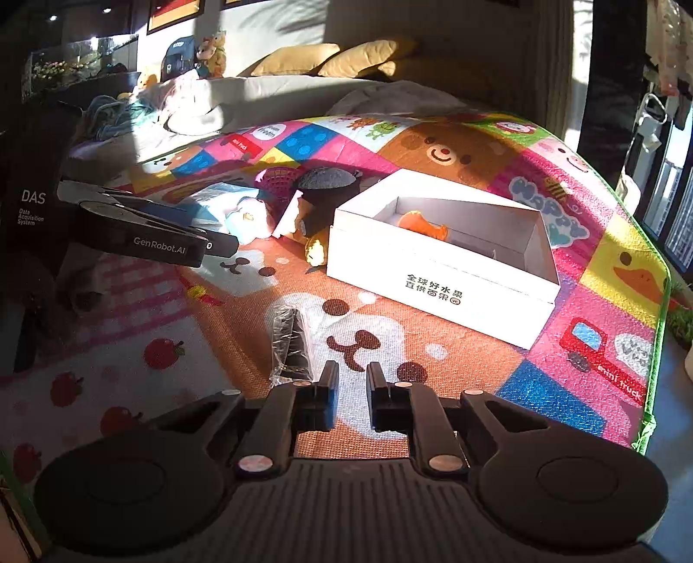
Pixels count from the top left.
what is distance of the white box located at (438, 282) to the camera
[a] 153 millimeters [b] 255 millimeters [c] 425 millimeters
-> [b] 255 millimeters
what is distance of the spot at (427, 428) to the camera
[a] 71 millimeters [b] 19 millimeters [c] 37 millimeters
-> [a] 71 millimeters
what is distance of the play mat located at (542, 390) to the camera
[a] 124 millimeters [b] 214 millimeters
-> [b] 214 millimeters
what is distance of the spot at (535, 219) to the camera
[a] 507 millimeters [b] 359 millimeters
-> [b] 359 millimeters
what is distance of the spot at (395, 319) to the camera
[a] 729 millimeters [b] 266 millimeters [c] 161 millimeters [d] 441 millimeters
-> [b] 266 millimeters
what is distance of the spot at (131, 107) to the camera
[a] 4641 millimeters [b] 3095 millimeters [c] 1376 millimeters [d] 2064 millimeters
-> [c] 1376 millimeters
